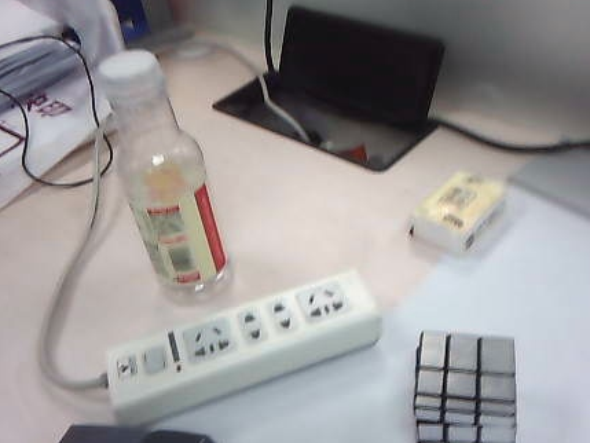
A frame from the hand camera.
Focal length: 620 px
The estimated depth of the point at (123,363) from the camera is 441 mm.
Of the point at (561,235) and the point at (121,388), the more remote from the camera is the point at (561,235).
The segment joining the point at (121,388) and the point at (230,124) has a length of 401 mm.
In this image, the point at (230,124) is behind the point at (179,347) by roughly 306 mm.
The distance separating the point at (187,152) and the point at (123,363) is roughly 158 mm.
